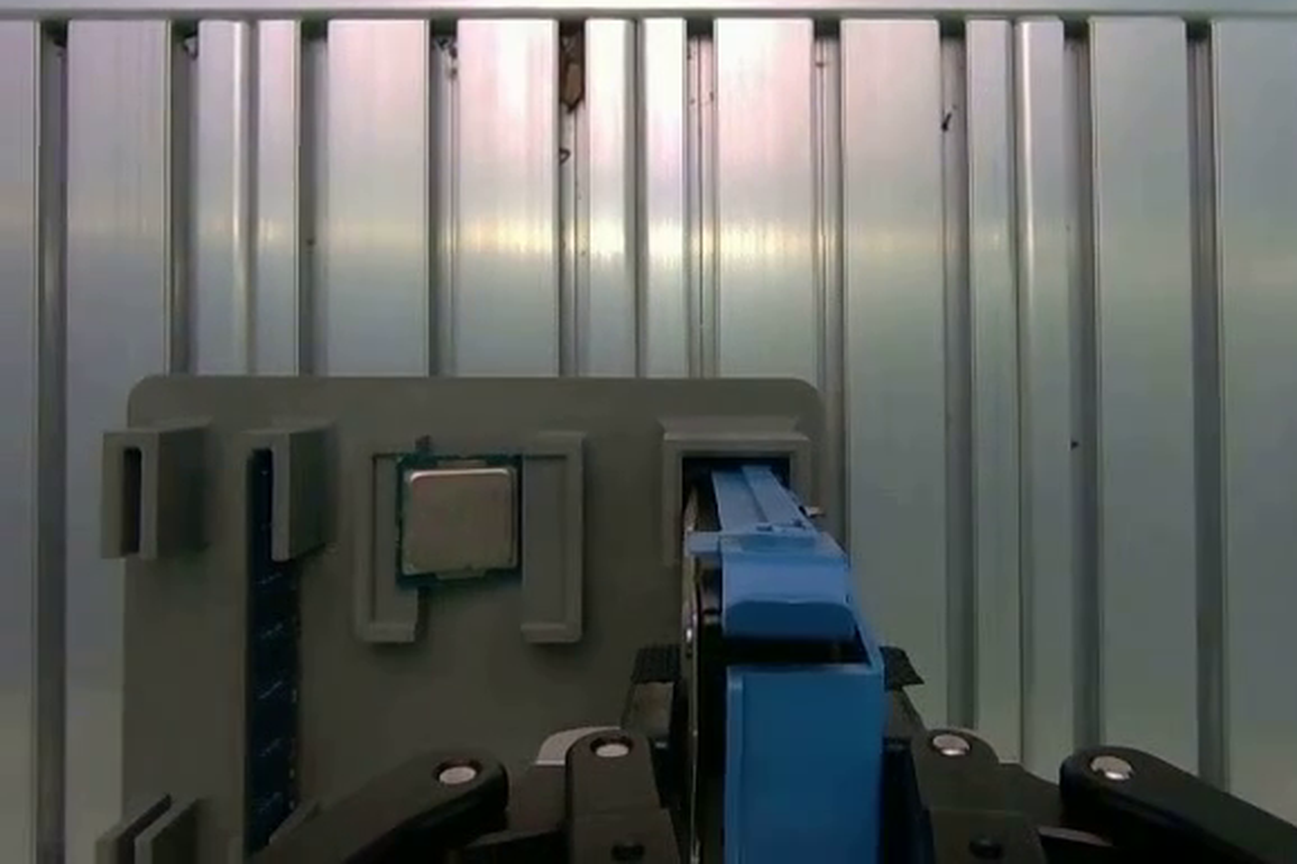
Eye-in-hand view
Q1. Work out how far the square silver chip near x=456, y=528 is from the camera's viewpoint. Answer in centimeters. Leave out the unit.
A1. 25.6

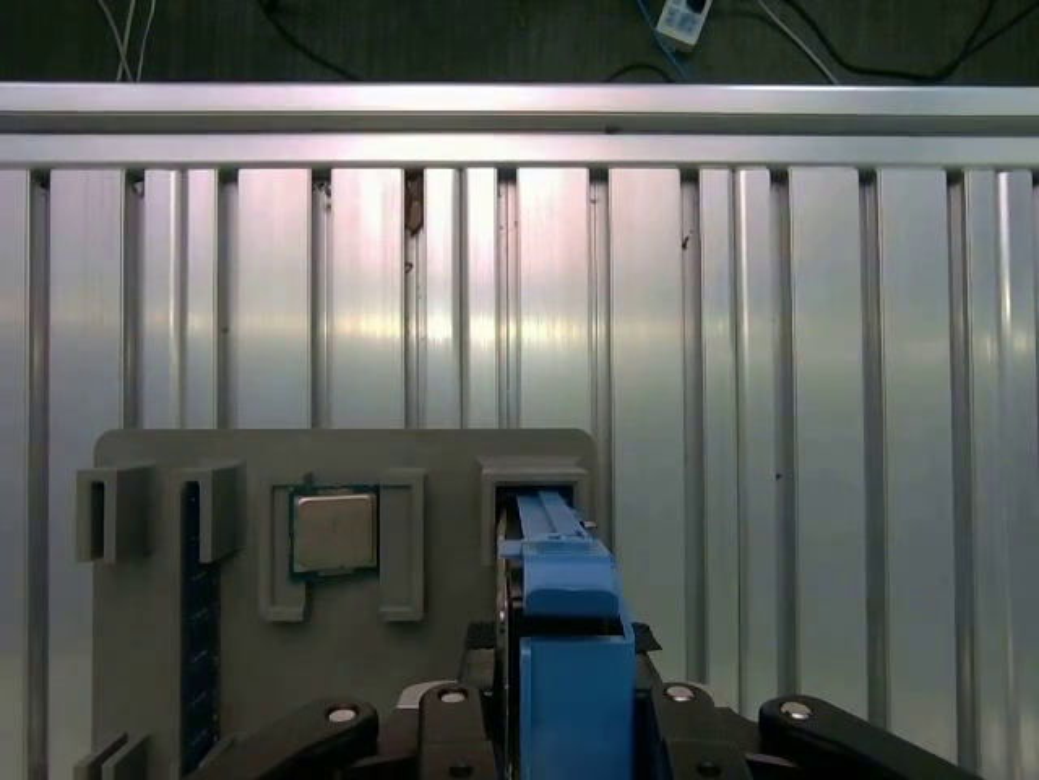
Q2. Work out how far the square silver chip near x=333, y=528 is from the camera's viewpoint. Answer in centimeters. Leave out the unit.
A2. 25.6

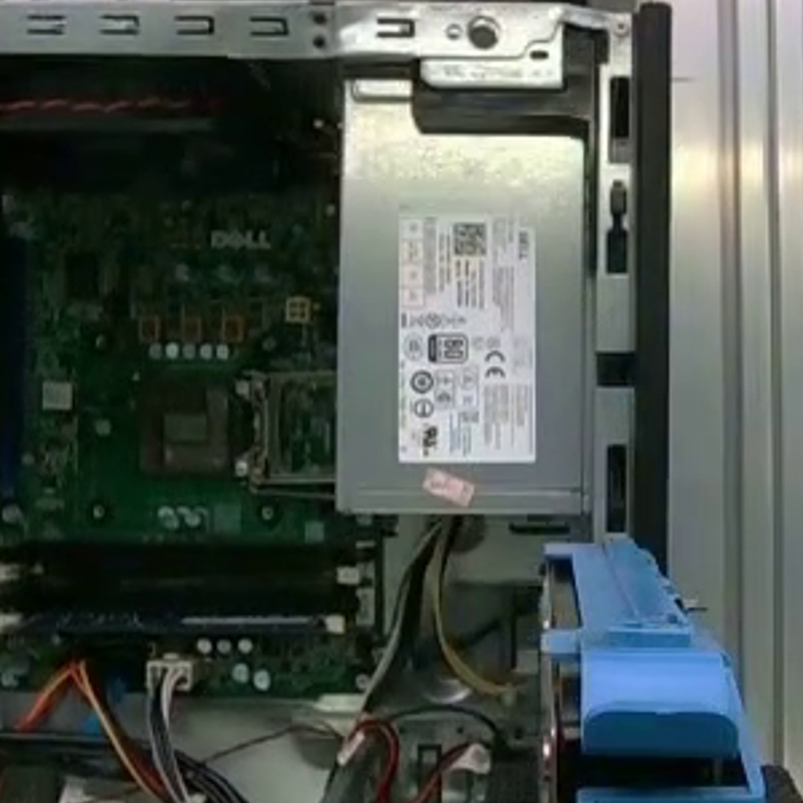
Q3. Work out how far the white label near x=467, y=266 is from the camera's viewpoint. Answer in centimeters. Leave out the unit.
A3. 33.1

